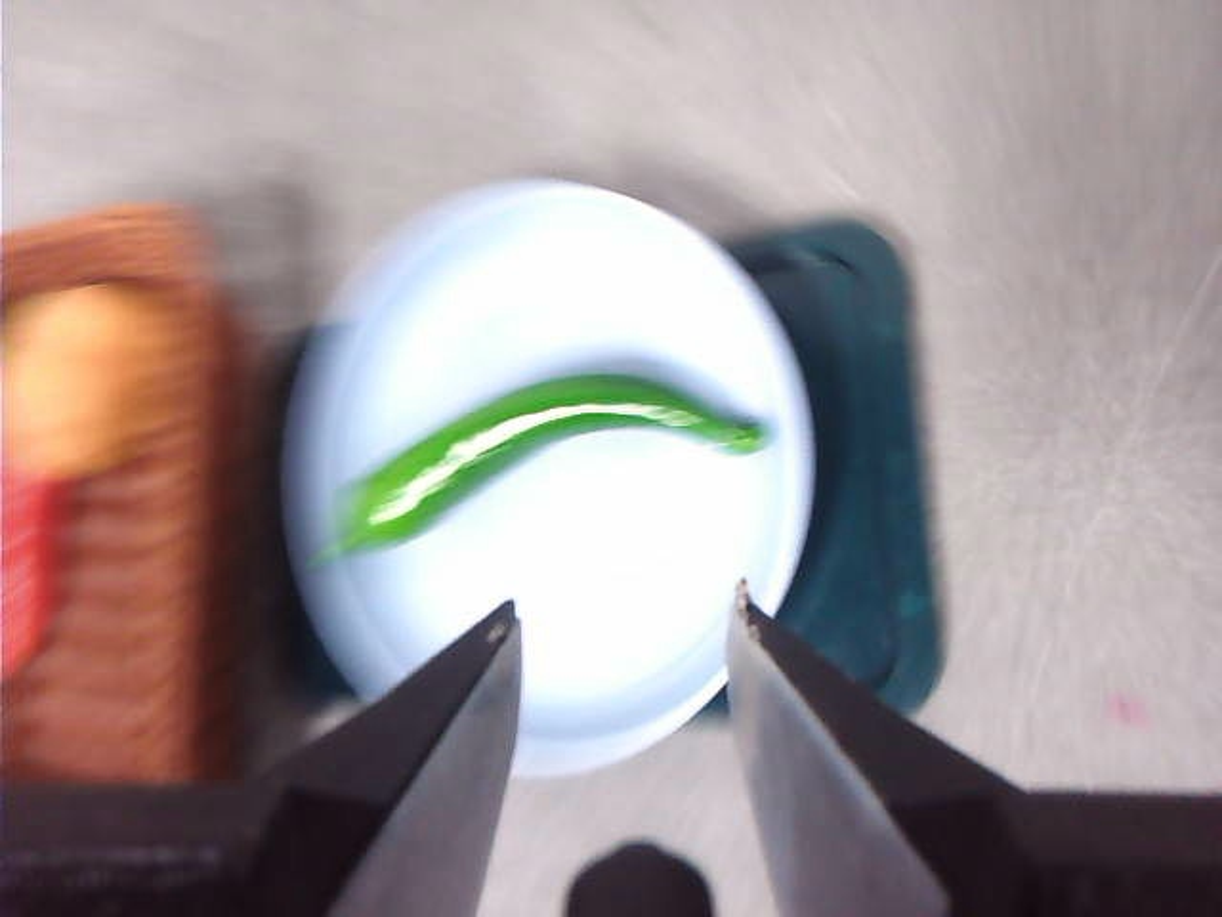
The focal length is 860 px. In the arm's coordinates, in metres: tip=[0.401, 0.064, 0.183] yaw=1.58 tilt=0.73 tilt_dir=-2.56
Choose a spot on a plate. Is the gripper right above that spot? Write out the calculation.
Plate: pixel (621, 535)
Spot straight below the gripper: (836, 638)
Error right in the picture ~ -0.072 m
Error up in the picture ~ 0.036 m
Picture right, in the arm's axes = (cos(yaw), sin(yaw)) = (cos(1.58), sin(1.58)) = (-0.009, 1.000)
Picture up, in the arm's axes = (-sin(yaw), cos(yaw)) = (-1.000, -0.009)
Move = error right * picture right + error up * picture up = -0.072 * (-0.009, 1.000) + 0.036 * (-1.000, -0.009) = (-0.035, -0.072) m
Target = tip + move = (0.401, 0.064) + (-0.035, -0.072) = (0.366, -0.008) m
Length of the move = sqrt((-0.035)**2 + (-0.072)**2) = 0.080 m
Lined up (within 0.02 m)? 0.080 >= 0.02, so no
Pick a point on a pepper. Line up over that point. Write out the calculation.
Pepper: pixel (401, 497)
Spot straight below the gripper: (836, 638)
Error right in the picture ~ -0.143 m
Error up in the picture ~ 0.048 m
Picture right, in the arm's axes = (cos(yaw), sin(yaw)) = (cos(1.58), sin(1.58)) = (-0.009, 1.000)
Picture up, in the arm's axes = (-sin(yaw), cos(yaw)) = (-1.000, -0.009)
Move = error right * picture right + error up * picture up = -0.143 * (-0.009, 1.000) + 0.048 * (-1.000, -0.009) = (-0.047, -0.143) m
Target = tip + move = (0.401, 0.064) + (-0.047, -0.143) = (0.354, -0.079) m
Length of the move = sqrt((-0.047)**2 + (-0.143)**2) = 0.151 m
Lined up to begin with (within 0.02 m)? 0.151 >= 0.02, so no
